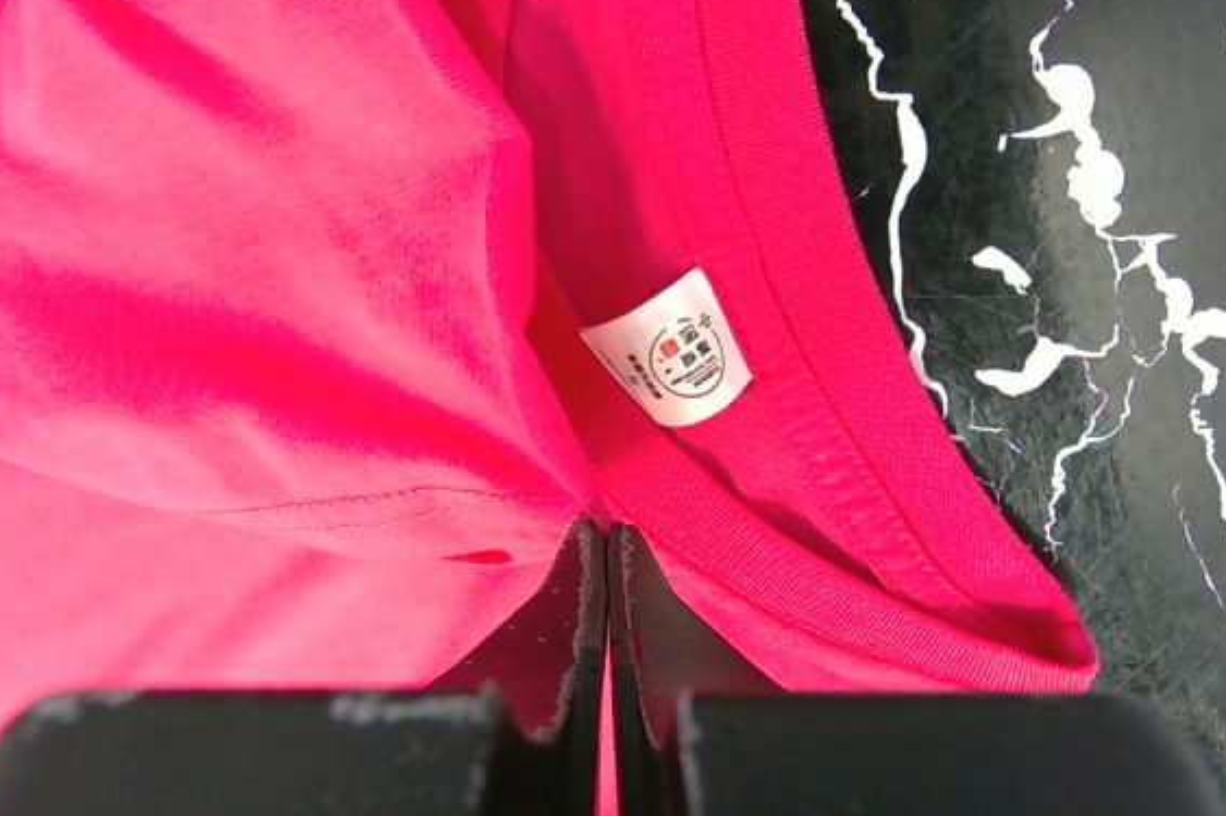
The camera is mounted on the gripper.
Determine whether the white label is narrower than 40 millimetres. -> Yep
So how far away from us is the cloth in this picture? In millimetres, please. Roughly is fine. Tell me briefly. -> Close to 159 millimetres.
